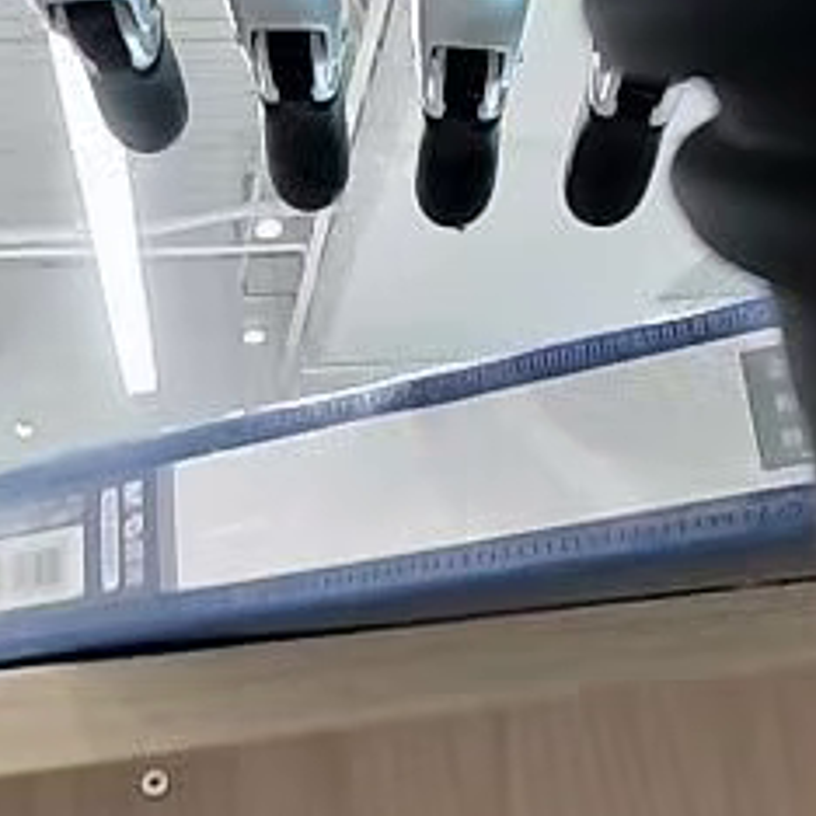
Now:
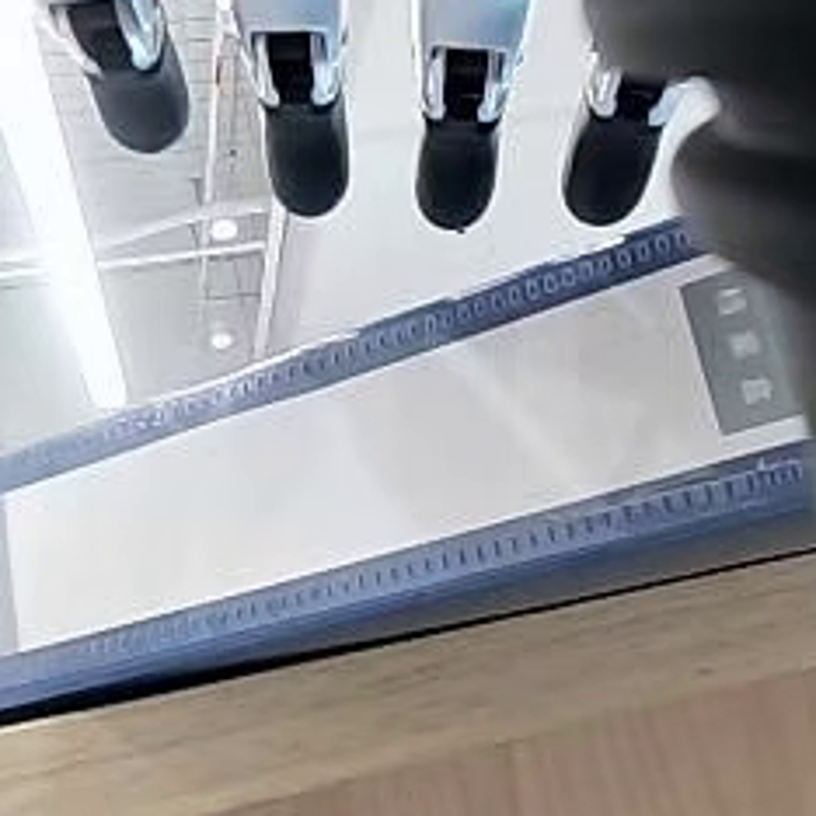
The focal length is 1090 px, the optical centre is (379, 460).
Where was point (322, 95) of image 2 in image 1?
on the gripper
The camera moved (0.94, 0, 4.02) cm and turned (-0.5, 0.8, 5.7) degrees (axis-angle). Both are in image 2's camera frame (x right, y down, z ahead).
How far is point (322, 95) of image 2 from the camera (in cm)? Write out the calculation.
In image 1: it moves with the camera, so can't triangulate
Depth ≈ 16.2 cm
